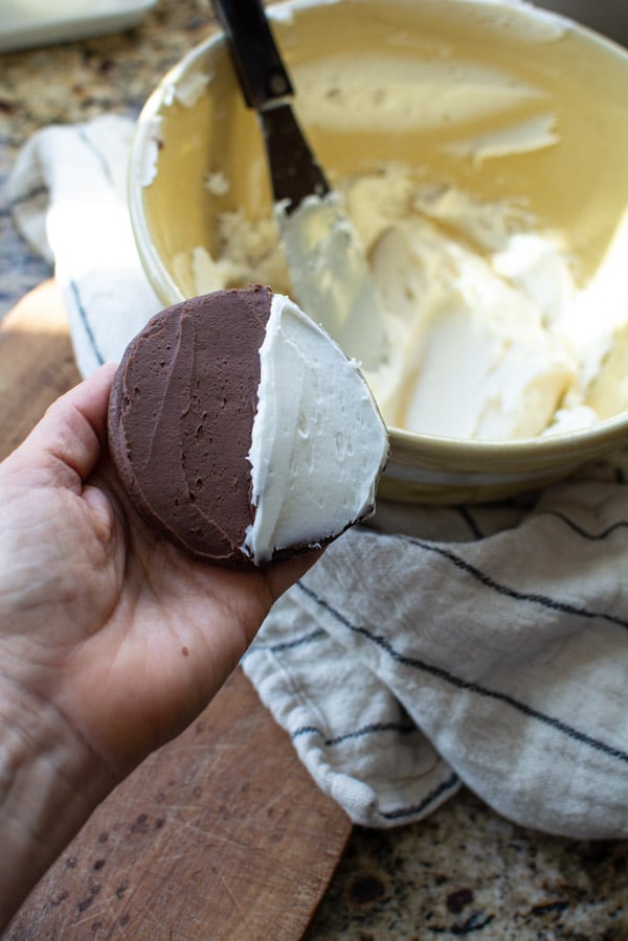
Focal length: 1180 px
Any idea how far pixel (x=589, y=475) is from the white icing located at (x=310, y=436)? 160 mm
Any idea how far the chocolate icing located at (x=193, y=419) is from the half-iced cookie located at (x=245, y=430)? 17 mm
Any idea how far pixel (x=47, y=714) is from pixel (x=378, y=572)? 131 mm
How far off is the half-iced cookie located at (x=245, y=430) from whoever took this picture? 344 mm
